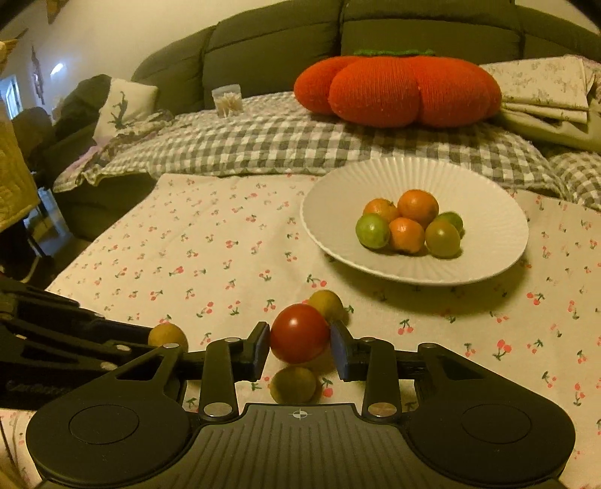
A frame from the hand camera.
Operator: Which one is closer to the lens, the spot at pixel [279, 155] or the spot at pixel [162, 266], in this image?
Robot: the spot at pixel [162, 266]
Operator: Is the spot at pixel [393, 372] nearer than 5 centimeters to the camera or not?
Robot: no
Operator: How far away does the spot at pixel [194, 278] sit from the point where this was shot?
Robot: 26.7 centimeters
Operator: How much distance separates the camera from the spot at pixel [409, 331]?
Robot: 18.1 centimeters
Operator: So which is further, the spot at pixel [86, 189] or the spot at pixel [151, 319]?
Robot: the spot at pixel [86, 189]
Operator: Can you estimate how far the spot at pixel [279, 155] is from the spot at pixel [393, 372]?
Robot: 38.4 centimeters
